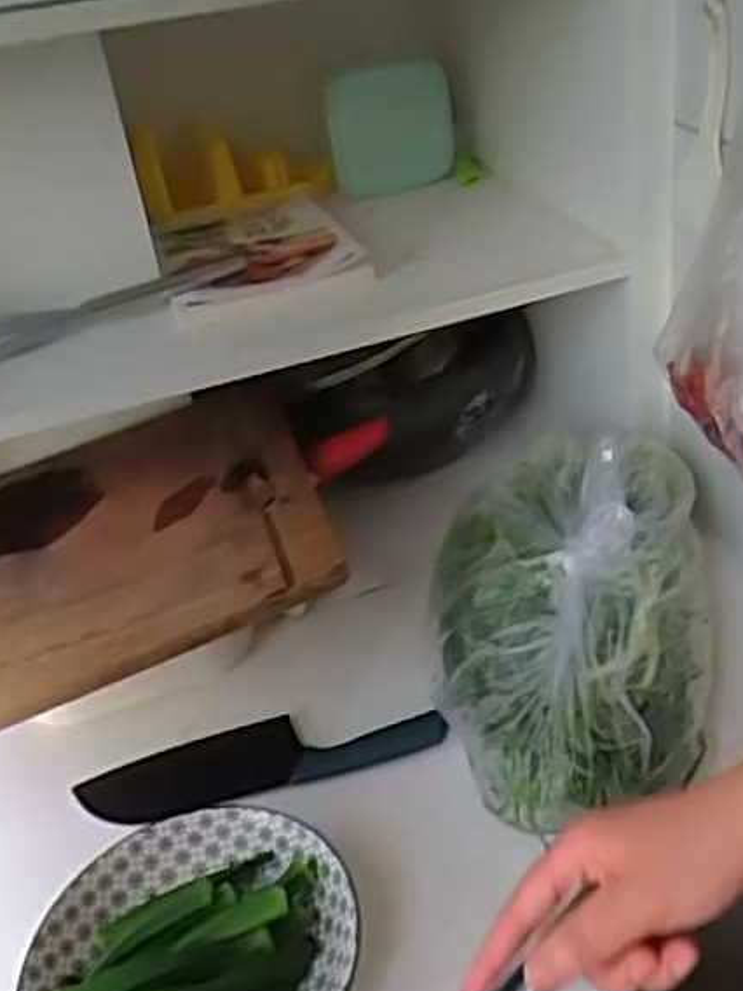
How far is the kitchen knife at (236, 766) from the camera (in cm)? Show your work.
Opposite edges: (78, 804), (441, 714)
Physical size parallel to the image plane ≈ 28.8 cm
Size in the image = √((441 − 78)² + (804 − 714)²) = 374 px
Focal length ≈ 1020 px
Distance from the camera = focal length × physical size ÷ size in the image = 1020 × 28.8 ÷ 374 = 78.5 cm
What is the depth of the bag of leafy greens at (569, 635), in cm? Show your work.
Opposite edges: (557, 437), (555, 833)
Physical size parallel to the image plane ≈ 31.2 cm
Size in the image = √((557 − 555)² + (833 − 437)²) = 396 px
Distance from the camera = focal length × physical size ÷ size in the image = 1020 × 31.2 ÷ 396 = 80.4 cm
